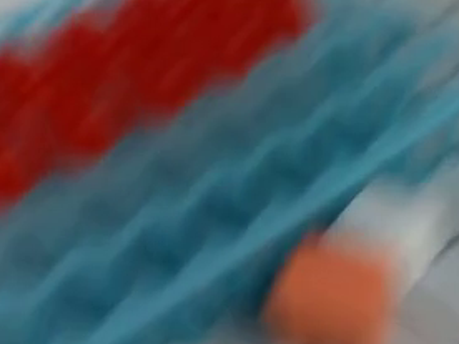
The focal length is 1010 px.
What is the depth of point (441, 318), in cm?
41.0
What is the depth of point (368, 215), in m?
0.414
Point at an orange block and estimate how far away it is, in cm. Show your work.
Pixel: (330, 309)
Endpoints: (278, 276), (391, 320)
Size in the image = sqrt((391 - 278)**2 + (320 - 276)**2) = 121 px
Physical size ~ 4.6 cm
Distance = focal length * physical size / size in the image = 1010 * 4.6 / 121 = 38.4 cm
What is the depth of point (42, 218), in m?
0.363
